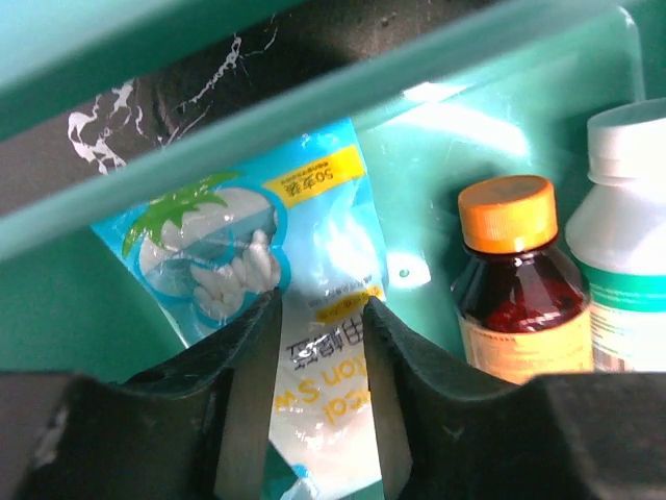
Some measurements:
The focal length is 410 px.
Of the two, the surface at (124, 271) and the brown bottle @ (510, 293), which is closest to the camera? The brown bottle @ (510, 293) is closer.
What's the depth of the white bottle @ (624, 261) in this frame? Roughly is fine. The camera is 123 mm from the white bottle @ (624, 261).
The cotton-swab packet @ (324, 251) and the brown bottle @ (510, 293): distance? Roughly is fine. I get 62 mm.
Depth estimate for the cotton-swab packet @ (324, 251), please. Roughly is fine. 141 mm.
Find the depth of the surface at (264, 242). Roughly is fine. That's 142 mm.
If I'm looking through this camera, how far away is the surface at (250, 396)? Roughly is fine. It's roughly 94 mm from the lens.
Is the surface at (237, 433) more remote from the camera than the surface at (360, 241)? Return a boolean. False
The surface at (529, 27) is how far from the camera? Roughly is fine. The depth is 134 mm.
